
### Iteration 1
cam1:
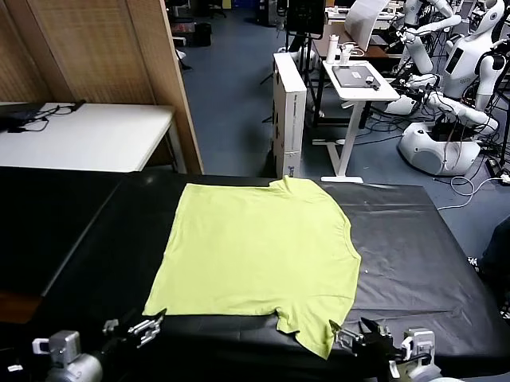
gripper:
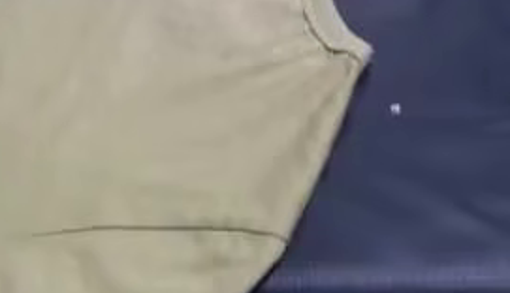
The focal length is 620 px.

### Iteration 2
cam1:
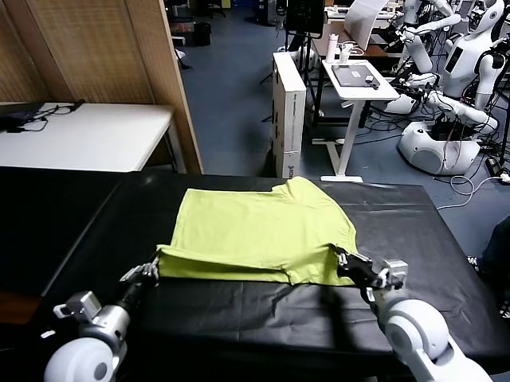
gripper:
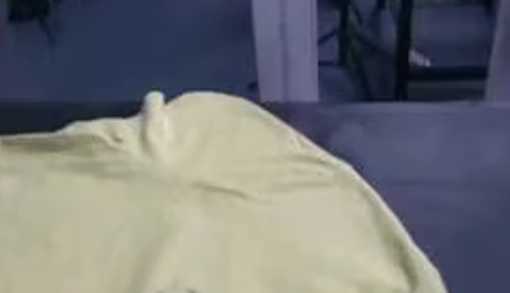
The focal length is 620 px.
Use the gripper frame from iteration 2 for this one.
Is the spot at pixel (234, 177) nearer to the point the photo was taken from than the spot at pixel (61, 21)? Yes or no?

yes

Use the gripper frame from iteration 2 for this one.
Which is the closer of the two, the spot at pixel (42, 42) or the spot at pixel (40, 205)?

Going with the spot at pixel (40, 205).

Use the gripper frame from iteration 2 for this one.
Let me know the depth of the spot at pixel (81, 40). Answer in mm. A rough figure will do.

Estimated at 3188 mm.

